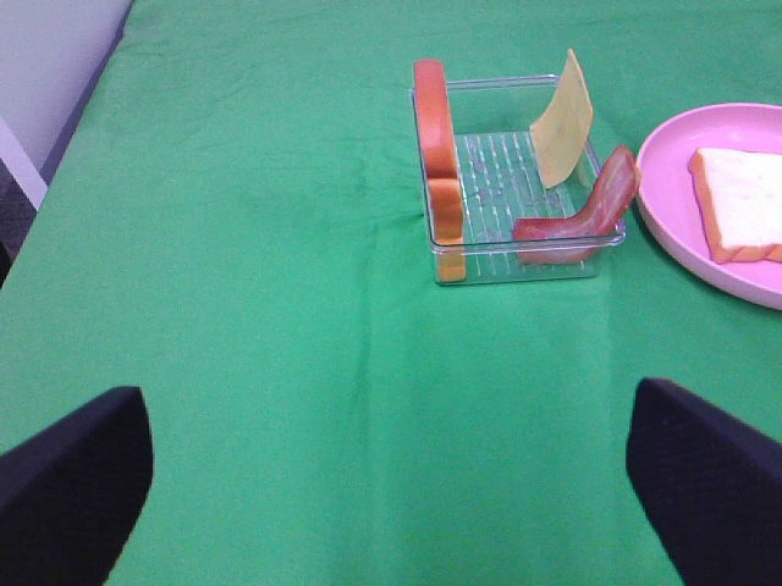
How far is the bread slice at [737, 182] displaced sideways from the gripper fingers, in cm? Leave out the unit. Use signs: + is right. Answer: 26.8
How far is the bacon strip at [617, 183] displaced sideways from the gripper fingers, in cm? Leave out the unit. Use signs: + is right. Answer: 15.8
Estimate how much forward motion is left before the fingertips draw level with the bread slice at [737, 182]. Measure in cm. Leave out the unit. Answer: 34.7
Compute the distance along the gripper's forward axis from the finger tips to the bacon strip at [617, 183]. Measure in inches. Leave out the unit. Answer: 11.7
